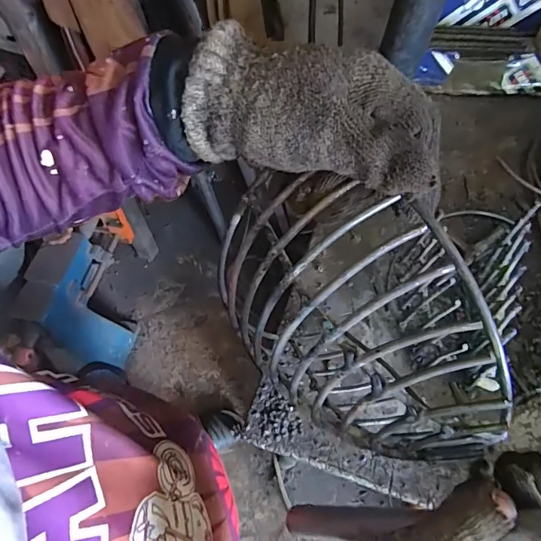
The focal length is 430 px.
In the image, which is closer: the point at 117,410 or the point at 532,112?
the point at 117,410

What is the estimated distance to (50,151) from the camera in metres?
0.262

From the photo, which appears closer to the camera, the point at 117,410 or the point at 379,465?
the point at 117,410

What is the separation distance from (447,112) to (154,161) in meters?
0.488

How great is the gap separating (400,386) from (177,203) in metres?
1.479

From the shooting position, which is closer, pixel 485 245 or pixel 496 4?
pixel 485 245

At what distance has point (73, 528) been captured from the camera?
0.753 feet

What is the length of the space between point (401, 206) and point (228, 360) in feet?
4.009

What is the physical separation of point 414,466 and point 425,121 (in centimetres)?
31.5

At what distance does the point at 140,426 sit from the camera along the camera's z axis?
309 mm

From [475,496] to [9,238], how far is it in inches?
12.99

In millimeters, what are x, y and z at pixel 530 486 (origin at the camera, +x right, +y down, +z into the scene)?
(144, 119, 233)

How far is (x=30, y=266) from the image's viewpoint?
1002 mm

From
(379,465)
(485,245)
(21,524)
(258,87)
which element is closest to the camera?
(21,524)

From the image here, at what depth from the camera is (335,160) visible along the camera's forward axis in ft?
0.714

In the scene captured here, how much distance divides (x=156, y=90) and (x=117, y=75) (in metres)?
0.029

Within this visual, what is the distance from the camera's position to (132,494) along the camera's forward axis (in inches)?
10.40

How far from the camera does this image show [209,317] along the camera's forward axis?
55.48 inches

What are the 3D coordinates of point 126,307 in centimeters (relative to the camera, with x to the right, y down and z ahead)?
(-47.1, 12.2, 141.8)

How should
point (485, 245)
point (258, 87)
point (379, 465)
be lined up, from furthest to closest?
1. point (485, 245)
2. point (379, 465)
3. point (258, 87)

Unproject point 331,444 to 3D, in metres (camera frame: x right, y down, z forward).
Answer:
(0.057, 0.162, 0.397)

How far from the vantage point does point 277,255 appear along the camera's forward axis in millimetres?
250

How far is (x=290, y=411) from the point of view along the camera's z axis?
1.345 feet
